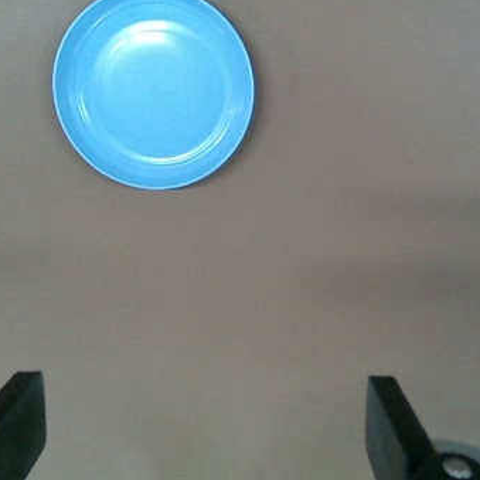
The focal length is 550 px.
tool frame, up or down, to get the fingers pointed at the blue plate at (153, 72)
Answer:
Up
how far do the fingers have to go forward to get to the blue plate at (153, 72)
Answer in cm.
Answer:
Around 40.6 centimetres
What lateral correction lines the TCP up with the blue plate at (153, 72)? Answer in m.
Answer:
Left by 0.079 metres
